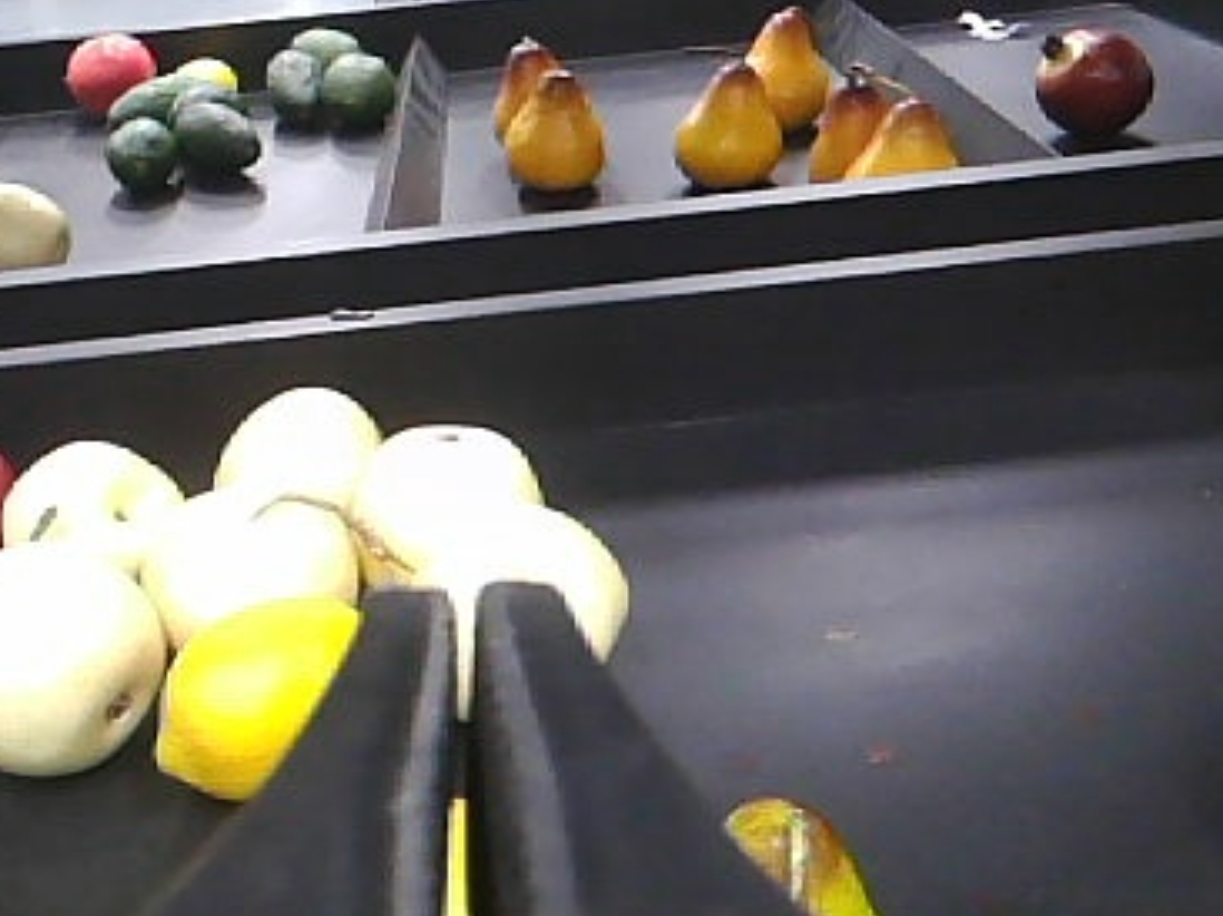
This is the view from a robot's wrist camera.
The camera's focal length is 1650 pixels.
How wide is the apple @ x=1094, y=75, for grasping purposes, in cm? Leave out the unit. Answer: 7.9
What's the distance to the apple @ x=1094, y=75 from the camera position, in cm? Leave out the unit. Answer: 116.4
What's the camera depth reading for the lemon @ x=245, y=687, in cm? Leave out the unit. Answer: 56.0
